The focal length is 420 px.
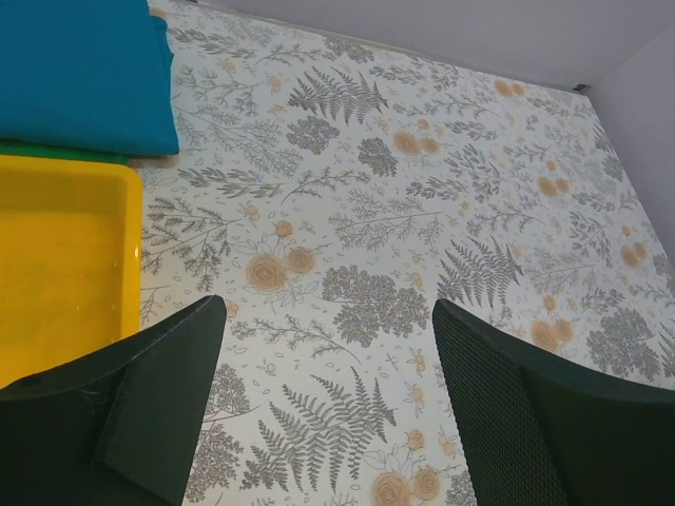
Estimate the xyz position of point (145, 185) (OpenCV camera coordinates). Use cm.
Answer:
(-18.0, -7.0, 40.1)

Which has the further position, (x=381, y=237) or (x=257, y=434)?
(x=381, y=237)

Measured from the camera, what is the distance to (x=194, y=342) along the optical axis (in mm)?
118

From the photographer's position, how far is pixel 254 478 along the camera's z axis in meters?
0.34

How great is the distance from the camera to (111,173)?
1.078ft

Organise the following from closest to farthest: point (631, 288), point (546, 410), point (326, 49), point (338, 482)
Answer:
point (546, 410) → point (338, 482) → point (326, 49) → point (631, 288)

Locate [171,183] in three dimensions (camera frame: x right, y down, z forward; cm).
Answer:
(-15.8, -7.3, 41.3)

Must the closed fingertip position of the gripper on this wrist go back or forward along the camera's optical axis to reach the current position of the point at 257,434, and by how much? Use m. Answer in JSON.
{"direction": "forward", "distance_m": 0.202}

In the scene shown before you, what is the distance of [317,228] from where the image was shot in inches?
18.06

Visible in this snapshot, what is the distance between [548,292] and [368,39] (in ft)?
1.53

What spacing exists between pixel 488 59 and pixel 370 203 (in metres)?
0.45

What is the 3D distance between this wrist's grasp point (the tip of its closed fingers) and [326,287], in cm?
28.4

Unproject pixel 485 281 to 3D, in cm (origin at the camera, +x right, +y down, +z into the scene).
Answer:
(19.8, 3.2, 52.3)

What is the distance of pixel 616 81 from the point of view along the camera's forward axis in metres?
0.83

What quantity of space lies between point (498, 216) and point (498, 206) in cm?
1.9

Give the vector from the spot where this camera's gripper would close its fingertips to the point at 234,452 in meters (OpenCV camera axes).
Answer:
(-0.077, 0.144, 0.190)

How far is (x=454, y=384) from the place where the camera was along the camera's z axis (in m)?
0.12

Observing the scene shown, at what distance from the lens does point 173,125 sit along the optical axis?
1.307ft

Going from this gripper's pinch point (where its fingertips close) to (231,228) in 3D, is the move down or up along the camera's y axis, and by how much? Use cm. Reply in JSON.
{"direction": "up", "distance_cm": 4.7}

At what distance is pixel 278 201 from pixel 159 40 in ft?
0.72

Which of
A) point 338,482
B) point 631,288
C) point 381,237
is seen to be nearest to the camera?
point 338,482

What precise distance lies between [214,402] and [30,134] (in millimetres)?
268

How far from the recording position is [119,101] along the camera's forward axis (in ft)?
1.23

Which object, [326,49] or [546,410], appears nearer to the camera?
[546,410]

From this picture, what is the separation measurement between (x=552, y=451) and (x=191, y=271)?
35.8 cm

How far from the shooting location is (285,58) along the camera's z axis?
1.790 feet

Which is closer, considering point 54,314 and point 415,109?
point 54,314
